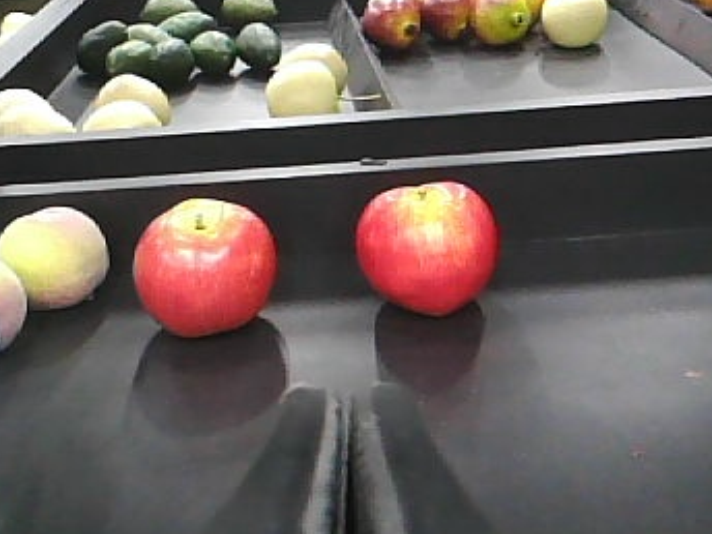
[request] How wide must the gripper open to fit around the big apple seen at (208, 259)? Answer in a sentence.
[reply] The breadth of the big apple seen at (208, 259) is about 9.6 cm.
[request] Can you tell how far the big apple seen at (208, 259) is from the camera? Answer in a sentence.
[reply] The photo places the big apple seen at (208, 259) at a depth of 67.2 cm.
